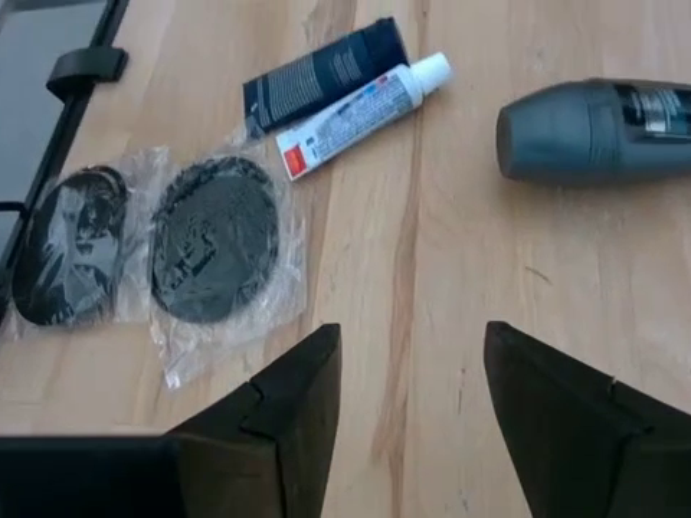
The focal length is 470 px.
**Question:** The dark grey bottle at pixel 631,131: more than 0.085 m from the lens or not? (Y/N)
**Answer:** Y

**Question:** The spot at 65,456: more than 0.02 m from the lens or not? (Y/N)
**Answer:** Y

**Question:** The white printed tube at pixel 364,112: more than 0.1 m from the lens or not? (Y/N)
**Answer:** Y

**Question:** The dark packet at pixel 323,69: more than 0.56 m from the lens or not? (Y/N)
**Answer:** N

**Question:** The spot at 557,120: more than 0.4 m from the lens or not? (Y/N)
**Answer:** N

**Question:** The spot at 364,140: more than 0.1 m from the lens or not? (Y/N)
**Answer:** Y

